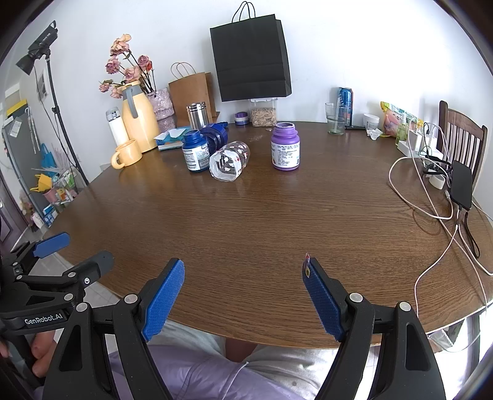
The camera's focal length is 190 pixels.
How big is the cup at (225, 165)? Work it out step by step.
True size ≈ 10.6 cm
Opposite edges: (213, 177), (247, 145)
Size in the image = √((247 − 213)² + (177 − 145)²) = 47 px
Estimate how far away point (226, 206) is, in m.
0.35
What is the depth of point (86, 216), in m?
0.42
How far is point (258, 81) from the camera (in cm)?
57.7
